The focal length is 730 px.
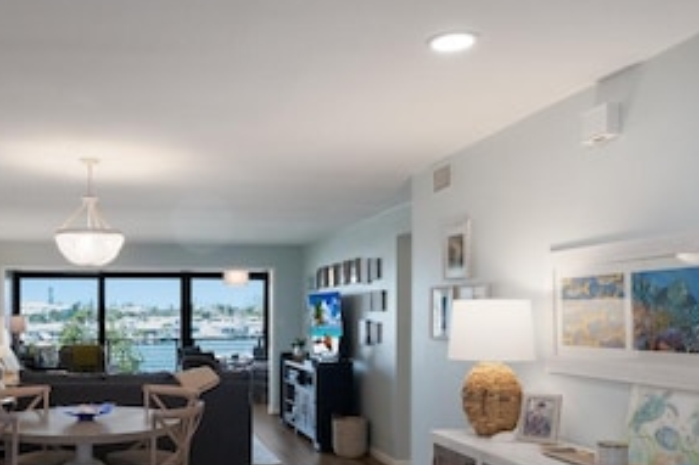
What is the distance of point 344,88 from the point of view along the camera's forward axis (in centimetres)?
328

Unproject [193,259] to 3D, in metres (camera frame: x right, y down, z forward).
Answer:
(-2.21, 0.39, 10.09)

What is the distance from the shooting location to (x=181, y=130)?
3.84m

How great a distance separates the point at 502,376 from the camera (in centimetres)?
351

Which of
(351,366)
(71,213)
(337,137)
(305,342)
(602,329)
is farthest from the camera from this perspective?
(305,342)

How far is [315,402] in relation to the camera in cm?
781

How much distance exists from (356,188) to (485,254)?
5.89ft

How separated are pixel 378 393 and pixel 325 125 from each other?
4.15 m

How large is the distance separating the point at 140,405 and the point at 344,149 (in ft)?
9.03

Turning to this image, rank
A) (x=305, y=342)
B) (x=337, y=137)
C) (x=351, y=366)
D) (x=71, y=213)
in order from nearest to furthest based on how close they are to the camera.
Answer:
1. (x=337, y=137)
2. (x=71, y=213)
3. (x=351, y=366)
4. (x=305, y=342)

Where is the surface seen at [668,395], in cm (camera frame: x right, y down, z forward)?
(114, 61, 281)

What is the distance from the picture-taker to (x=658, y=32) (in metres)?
2.84

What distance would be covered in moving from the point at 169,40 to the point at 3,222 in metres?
5.58

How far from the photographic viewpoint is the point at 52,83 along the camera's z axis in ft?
9.94

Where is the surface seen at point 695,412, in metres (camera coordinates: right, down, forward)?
(1.17, 0.64, 2.68)

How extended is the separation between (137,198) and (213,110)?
2662mm

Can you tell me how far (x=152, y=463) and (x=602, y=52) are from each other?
9.96ft

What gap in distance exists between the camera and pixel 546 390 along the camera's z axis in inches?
140

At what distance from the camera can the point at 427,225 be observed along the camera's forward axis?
16.3ft

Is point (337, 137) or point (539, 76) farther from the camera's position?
point (337, 137)

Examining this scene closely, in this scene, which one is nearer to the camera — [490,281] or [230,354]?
[490,281]

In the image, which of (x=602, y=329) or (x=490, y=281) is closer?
(x=602, y=329)

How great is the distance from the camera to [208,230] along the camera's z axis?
27.0 ft
